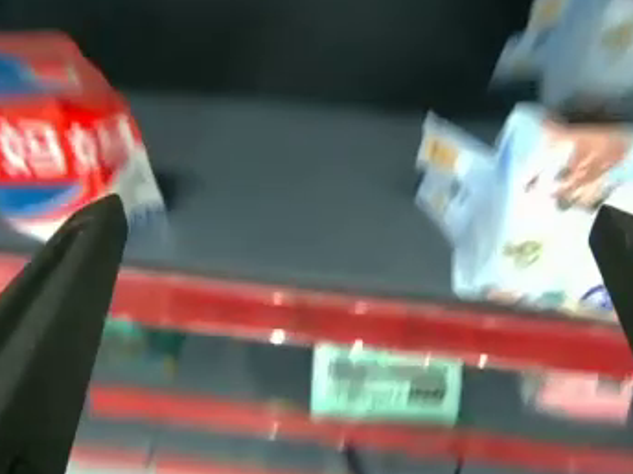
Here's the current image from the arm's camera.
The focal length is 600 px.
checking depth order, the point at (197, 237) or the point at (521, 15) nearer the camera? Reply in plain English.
In this photo, of the point at (197, 237) and the point at (521, 15), the one closer to the camera is the point at (197, 237).
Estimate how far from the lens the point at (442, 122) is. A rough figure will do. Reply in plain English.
The range from the camera to the point at (442, 122) is 43 cm.
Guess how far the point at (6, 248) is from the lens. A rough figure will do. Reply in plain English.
The distance between the lens and the point at (6, 248) is 37 cm.
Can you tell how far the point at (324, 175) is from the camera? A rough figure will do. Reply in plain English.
Looking through the camera, the point at (324, 175) is about 40 cm away.
